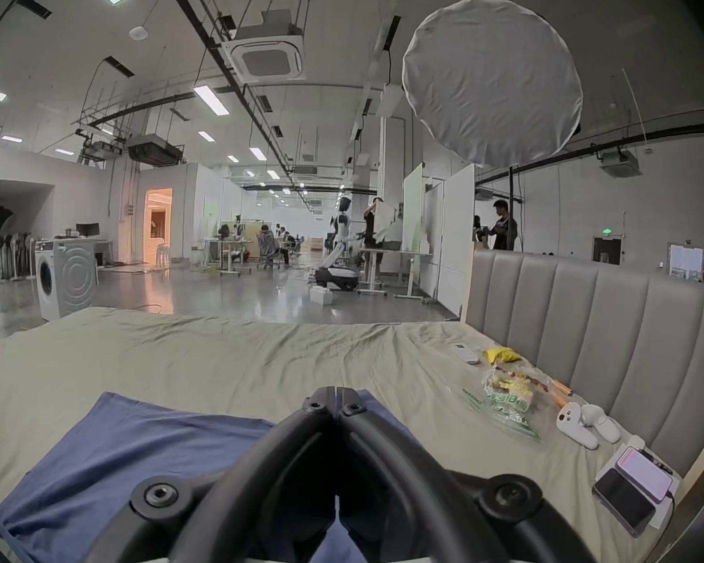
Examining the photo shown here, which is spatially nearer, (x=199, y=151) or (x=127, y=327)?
(x=127, y=327)

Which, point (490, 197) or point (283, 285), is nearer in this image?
point (283, 285)

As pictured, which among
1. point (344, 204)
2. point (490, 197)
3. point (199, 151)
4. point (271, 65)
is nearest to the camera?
point (271, 65)

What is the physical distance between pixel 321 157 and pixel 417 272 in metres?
5.393

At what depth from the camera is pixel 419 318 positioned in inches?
114.65

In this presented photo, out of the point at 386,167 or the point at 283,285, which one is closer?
the point at 283,285

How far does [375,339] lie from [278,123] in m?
7.798

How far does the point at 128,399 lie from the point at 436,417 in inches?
26.63

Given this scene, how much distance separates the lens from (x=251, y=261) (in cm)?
665.5

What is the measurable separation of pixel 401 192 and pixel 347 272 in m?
2.888

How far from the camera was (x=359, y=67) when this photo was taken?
445.6cm

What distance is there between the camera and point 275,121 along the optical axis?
639.5 cm

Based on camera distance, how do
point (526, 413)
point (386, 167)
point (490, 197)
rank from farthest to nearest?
point (490, 197) → point (386, 167) → point (526, 413)

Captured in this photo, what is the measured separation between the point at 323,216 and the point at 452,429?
743.2 cm

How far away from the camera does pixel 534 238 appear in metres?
6.499

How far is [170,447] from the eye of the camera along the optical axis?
29.6 centimetres

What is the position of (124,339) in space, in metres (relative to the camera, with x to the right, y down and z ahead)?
(-0.783, 0.203, 0.628)

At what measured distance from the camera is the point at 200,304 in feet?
9.724

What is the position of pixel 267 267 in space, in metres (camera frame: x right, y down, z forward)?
(-2.214, -0.374, 6.446)

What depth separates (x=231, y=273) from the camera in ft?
17.310

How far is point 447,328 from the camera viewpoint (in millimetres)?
1049

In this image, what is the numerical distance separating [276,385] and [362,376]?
0.225m

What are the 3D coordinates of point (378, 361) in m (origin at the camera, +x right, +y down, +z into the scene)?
(0.083, 0.239, 0.742)
